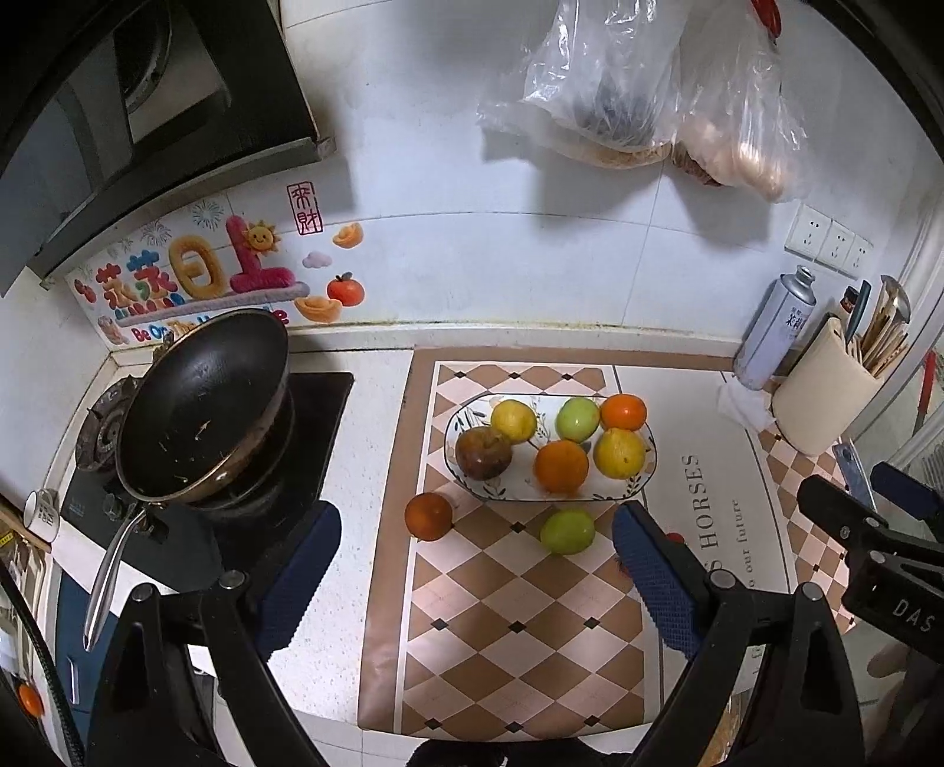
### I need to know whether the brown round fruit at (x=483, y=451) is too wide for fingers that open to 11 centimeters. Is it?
no

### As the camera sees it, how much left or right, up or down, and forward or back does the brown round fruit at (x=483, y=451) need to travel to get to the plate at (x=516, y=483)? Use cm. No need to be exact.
right by 4, then down by 4, then forward by 3

